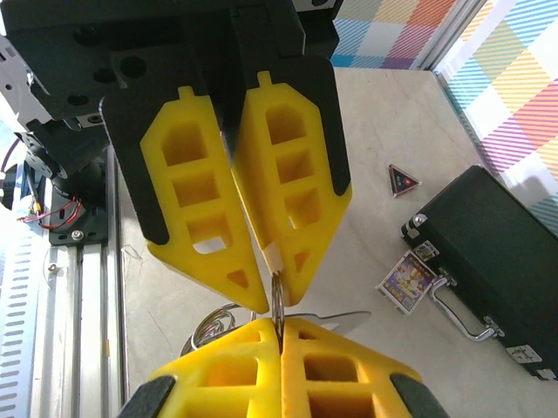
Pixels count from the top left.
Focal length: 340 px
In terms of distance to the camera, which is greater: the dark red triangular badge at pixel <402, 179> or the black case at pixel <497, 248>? The dark red triangular badge.
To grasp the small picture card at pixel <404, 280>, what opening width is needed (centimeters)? 6.2 cm.
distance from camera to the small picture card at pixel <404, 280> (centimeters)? 52.1 cm.
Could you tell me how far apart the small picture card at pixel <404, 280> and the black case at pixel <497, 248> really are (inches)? 6.2 in.
